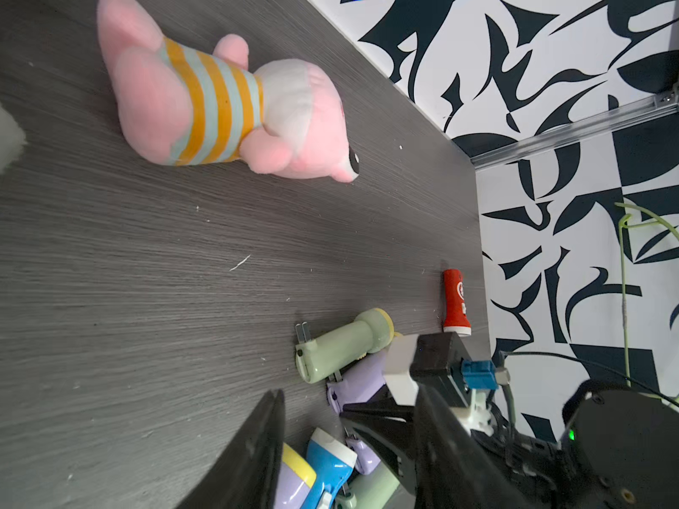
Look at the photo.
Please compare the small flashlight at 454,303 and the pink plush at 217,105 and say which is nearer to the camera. pink plush
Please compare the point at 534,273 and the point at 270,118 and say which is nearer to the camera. point at 270,118
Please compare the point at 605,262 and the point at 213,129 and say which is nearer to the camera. point at 213,129
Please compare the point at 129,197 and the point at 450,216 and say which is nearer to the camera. point at 129,197
